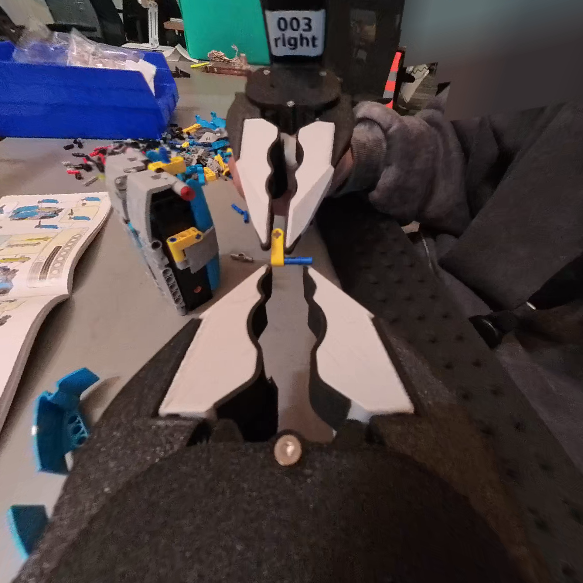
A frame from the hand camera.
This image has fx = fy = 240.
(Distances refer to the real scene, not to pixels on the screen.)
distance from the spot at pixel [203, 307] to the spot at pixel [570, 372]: 32.5 centimetres
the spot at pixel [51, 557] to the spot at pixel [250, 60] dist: 157.3 centimetres
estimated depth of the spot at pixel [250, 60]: 113.7 centimetres
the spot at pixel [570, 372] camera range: 20.9 centimetres
